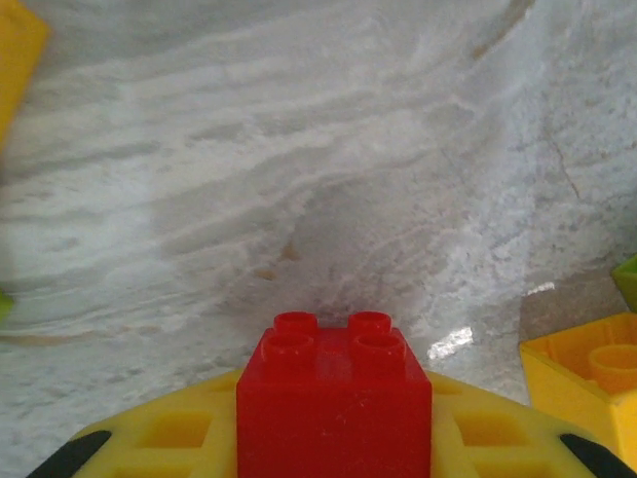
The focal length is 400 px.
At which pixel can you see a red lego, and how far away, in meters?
(333,406), 0.064 meters

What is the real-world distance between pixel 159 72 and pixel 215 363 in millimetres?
70

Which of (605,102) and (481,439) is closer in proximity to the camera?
(481,439)

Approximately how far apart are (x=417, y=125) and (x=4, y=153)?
97 mm

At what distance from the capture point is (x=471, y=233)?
0.101 m

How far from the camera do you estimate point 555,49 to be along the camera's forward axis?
9.9 centimetres

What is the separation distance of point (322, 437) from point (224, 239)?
0.052m

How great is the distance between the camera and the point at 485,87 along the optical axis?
9.8 centimetres

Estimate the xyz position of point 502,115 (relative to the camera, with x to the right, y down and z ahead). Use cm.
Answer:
(4.6, -3.1, 9.9)

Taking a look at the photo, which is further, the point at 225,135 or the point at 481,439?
the point at 225,135

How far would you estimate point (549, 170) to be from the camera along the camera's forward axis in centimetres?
10.1

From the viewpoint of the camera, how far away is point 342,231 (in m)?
0.099

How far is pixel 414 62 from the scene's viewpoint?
0.318 ft

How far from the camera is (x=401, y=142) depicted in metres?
0.098

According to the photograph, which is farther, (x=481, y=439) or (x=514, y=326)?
(x=514, y=326)

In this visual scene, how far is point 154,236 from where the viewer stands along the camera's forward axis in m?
0.096

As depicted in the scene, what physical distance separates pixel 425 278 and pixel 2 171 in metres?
0.103

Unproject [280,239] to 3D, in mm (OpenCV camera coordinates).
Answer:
(-9, 0, 98)
